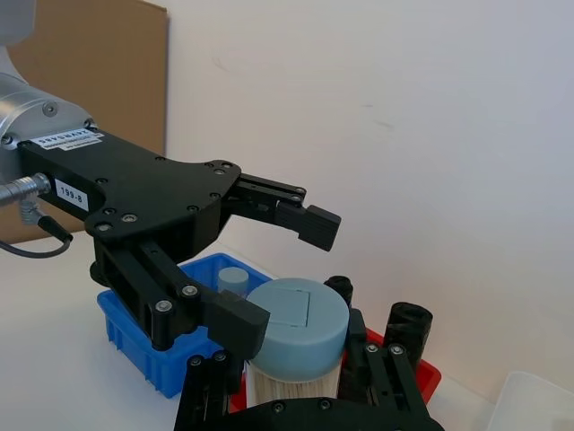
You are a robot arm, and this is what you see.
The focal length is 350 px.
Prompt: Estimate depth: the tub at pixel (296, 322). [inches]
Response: Maybe 5.5 in.

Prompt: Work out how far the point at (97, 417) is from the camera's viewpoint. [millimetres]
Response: Its depth is about 405 mm.

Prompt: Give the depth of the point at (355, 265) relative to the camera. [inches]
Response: About 24.2 in from the camera.

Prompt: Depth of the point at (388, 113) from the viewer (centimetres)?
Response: That's 52.5 cm.

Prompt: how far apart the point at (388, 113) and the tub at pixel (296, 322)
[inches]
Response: That's roughly 18.0 in.

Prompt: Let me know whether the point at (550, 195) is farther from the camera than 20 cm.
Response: yes

